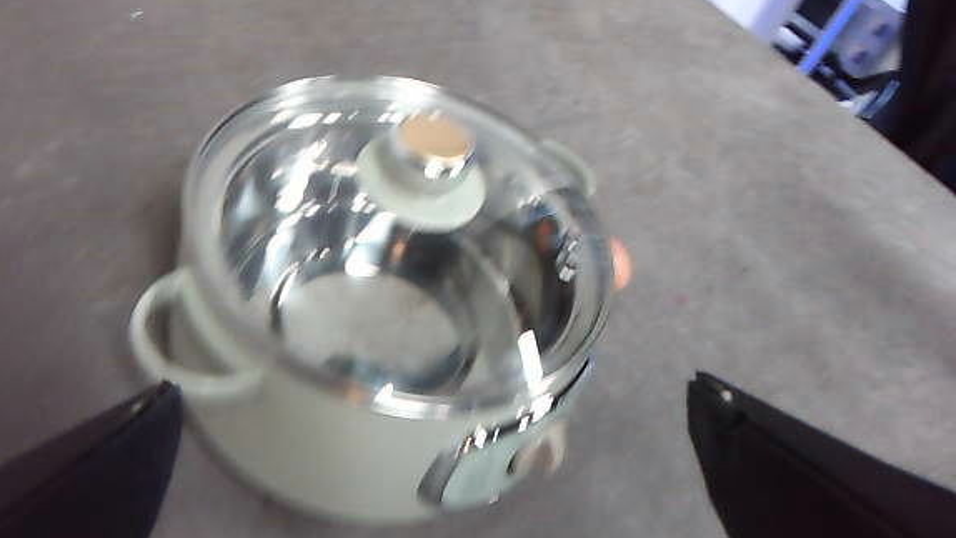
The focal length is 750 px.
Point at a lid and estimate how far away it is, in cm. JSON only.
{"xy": [392, 244], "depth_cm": 52.2}
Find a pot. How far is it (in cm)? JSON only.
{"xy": [383, 298], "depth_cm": 52.7}
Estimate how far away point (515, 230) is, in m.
0.491
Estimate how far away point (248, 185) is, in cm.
43.6
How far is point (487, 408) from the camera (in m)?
0.353
